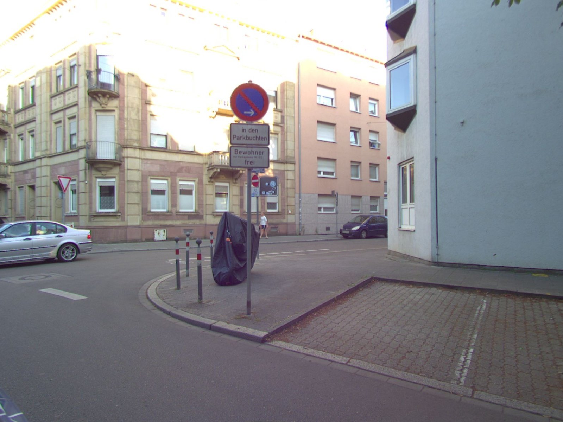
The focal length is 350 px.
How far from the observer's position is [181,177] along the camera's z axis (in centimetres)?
2051

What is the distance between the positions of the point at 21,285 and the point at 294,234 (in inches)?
736

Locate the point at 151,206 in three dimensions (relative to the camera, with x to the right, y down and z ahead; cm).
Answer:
(-744, -23, 1975)

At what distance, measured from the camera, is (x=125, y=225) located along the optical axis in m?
18.6

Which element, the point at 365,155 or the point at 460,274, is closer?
the point at 460,274

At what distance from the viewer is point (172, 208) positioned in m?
20.2

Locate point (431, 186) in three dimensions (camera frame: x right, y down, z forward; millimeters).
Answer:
(3933, -615, 9434)

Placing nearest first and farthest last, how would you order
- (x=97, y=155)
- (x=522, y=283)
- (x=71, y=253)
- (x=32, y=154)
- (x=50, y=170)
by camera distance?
(x=522, y=283), (x=71, y=253), (x=97, y=155), (x=50, y=170), (x=32, y=154)

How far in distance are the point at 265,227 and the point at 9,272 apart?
14.5 meters

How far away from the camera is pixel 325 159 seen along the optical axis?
89.8 feet

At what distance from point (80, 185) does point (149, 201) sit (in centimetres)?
376

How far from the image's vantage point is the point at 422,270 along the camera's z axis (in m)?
8.45

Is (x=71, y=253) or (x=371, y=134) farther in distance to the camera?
(x=371, y=134)

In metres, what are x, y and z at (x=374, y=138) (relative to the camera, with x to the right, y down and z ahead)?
(8.00, -6.10, 30.61)

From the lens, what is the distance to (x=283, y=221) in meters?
24.7

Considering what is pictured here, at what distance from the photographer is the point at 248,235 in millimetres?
7868

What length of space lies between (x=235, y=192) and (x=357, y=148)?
11871 mm

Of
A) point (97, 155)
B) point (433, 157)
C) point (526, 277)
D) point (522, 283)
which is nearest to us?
point (522, 283)

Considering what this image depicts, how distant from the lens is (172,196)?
20.2m

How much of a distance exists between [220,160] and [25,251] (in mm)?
12959

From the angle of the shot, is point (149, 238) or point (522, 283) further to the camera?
point (149, 238)

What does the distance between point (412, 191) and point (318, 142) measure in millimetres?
16300

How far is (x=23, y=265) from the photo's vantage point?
11.0 m
